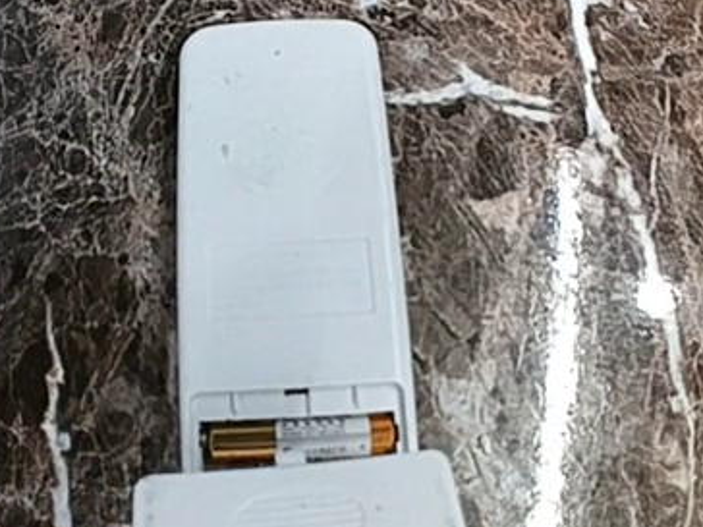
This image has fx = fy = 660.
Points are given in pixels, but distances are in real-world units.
Input: Can you estimate how far the point at (549,149) is from the point at (99,406)?
Output: 14 centimeters
Input: How far is the point at (479,172) from where the picture was taken?
Output: 18 centimeters
Input: Work out how far the point at (549,149) is from the camera's viewpoint.
Output: 19 centimeters
